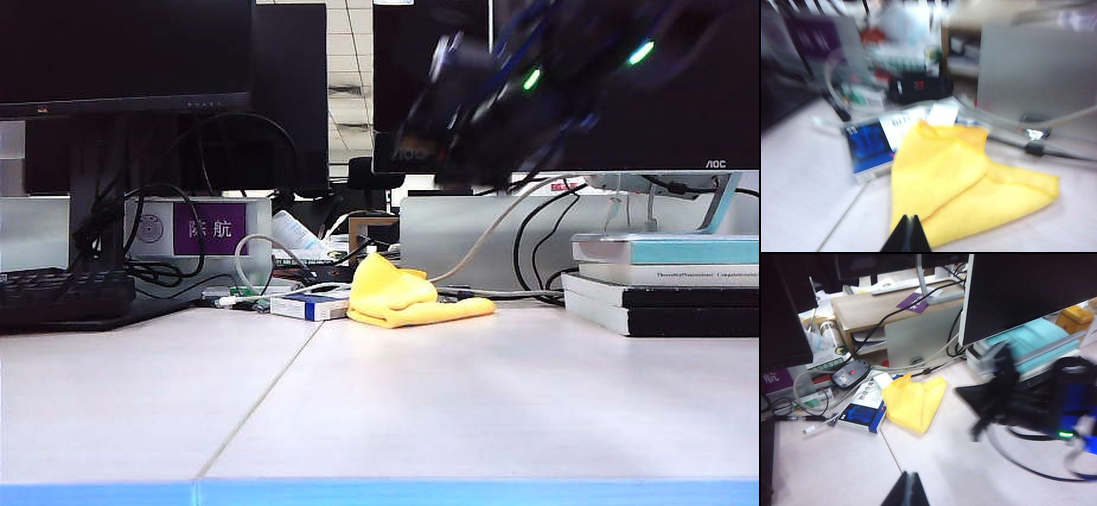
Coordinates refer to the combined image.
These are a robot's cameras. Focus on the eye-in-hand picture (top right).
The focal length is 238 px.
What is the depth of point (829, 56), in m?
0.424
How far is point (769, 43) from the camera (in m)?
0.453
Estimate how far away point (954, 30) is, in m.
0.398
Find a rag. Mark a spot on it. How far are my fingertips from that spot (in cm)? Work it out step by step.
Where the fingertips would meet: pixel (909, 218), depth ≈ 9.6 cm
Rag: pixel (960, 183), depth ≈ 26.7 cm
Ahead = object depth - fingertip depth = 26.7 - 9.6 = 17.1 cm
Right of the fingertips ≈ 4.1 cm
Down from the fingertips ≈ 2.9 cm
Straight-line distance = √(ahead² + right² + down²) = √(17.1² + 4.1² + 2.9²) = 17.8 cm
